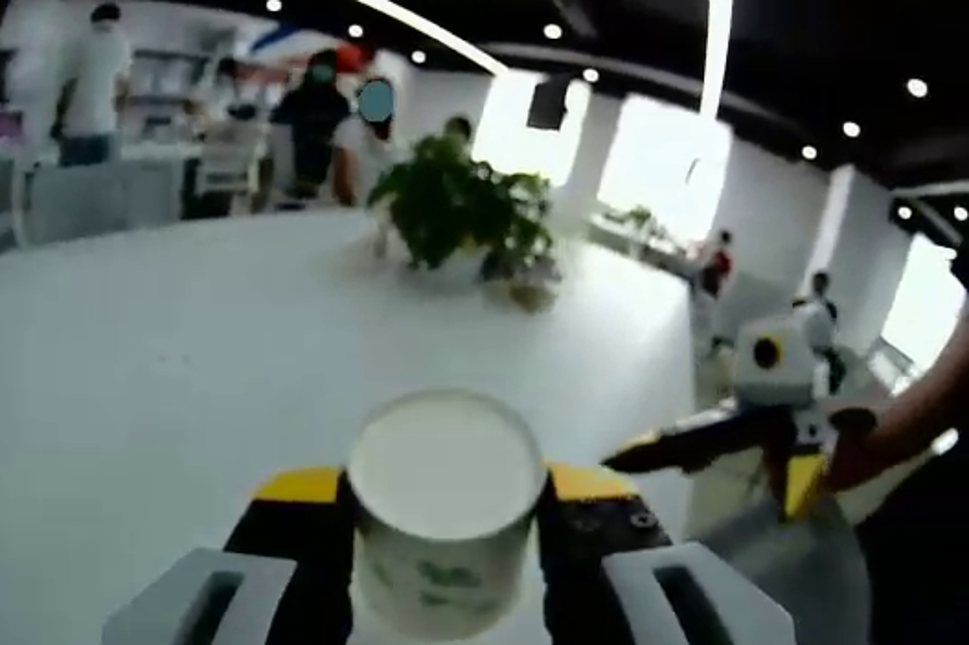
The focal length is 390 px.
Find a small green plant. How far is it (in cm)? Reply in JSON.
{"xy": [445, 201], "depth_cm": 70.3}
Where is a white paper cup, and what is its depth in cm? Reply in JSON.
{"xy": [445, 471], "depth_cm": 9.2}
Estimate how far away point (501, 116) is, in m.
5.29
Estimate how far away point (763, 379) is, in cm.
20.9
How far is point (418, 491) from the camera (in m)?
0.09
